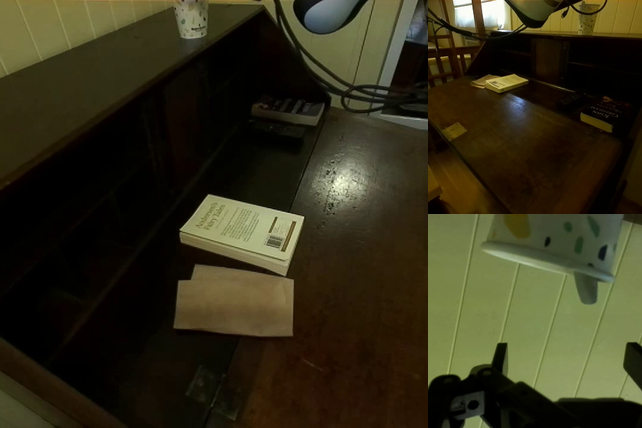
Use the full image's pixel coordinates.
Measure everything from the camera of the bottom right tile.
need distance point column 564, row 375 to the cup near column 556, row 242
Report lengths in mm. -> The distance from point column 564, row 375 to the cup near column 556, row 242 is 341 mm.
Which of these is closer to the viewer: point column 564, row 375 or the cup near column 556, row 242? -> Of point column 564, row 375 and the cup near column 556, row 242, nearest the camera position is the cup near column 556, row 242.
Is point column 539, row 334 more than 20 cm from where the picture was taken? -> Yep
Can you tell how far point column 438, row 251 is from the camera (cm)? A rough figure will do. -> Point column 438, row 251 has a depth from the camera of 36 cm.
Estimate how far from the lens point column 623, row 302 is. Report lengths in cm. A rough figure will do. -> Measured from the camera, point column 623, row 302 is 39 cm away.
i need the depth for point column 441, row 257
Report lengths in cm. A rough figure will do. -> Measured from the camera, point column 441, row 257 is 36 cm away.
